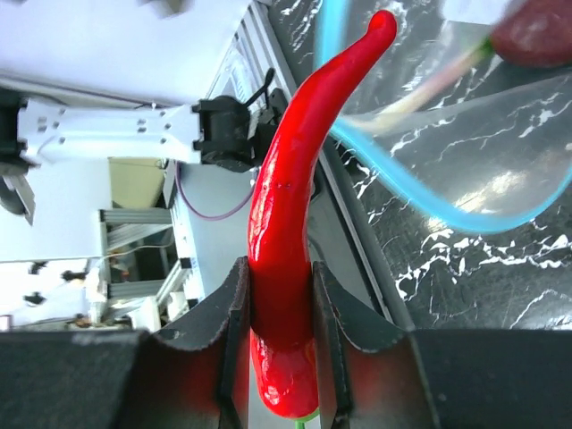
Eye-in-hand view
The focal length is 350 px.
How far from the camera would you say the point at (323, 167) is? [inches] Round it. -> 19 inches
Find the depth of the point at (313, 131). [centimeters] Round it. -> 12 centimeters
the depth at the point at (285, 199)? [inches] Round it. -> 5 inches
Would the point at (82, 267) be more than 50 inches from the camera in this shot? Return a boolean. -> true
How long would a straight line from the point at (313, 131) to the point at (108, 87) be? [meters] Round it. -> 0.74 meters
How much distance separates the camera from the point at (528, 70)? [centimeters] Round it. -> 28 centimeters
